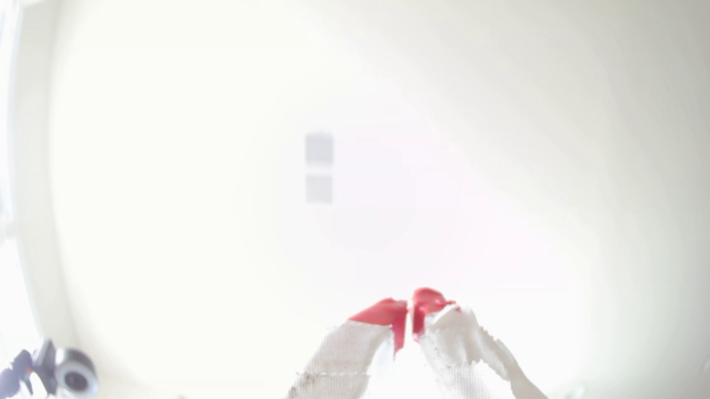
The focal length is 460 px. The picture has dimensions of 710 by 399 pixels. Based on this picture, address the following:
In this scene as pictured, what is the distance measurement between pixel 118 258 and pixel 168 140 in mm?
540

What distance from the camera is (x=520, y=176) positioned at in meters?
1.357

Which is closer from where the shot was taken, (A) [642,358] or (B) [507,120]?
(B) [507,120]

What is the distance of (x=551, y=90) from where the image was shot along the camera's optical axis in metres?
1.280

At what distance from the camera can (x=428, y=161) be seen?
1368mm

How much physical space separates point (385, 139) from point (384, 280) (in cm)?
45.8

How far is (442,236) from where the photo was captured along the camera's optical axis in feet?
4.667

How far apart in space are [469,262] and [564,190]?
389mm

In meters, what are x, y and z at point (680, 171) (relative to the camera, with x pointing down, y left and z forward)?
(-0.137, -1.129, 1.297)

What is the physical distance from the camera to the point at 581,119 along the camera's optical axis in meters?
1.293

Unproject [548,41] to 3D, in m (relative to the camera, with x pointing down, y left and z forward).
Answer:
(-0.521, -0.544, 1.238)

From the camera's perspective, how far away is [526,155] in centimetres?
134.0

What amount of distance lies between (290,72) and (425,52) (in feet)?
1.354

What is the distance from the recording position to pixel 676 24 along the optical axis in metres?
1.145

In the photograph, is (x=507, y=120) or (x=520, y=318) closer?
(x=507, y=120)

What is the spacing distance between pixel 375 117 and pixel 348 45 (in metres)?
0.237

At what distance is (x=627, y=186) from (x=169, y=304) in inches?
67.66

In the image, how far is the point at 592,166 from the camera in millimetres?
1328

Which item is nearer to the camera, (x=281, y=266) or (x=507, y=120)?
(x=507, y=120)

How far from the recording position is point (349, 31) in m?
1.281

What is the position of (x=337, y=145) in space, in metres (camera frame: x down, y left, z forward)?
(-0.192, 0.108, 1.375)
